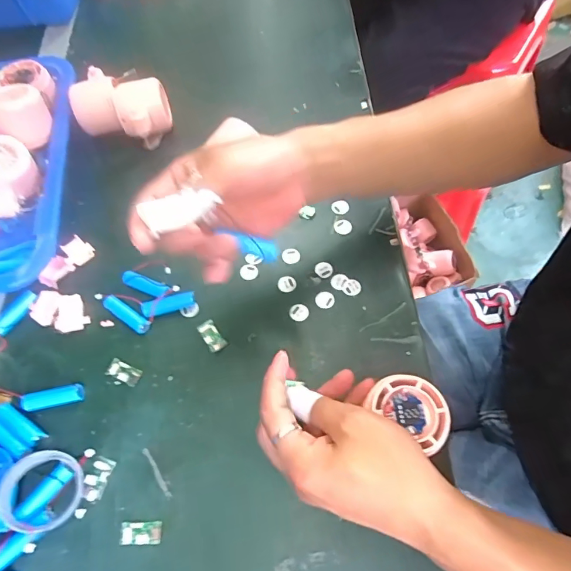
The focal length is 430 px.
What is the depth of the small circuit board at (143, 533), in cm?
32.5
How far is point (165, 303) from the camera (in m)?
0.401
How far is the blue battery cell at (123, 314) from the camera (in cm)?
40.7
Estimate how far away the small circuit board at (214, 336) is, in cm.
39.5
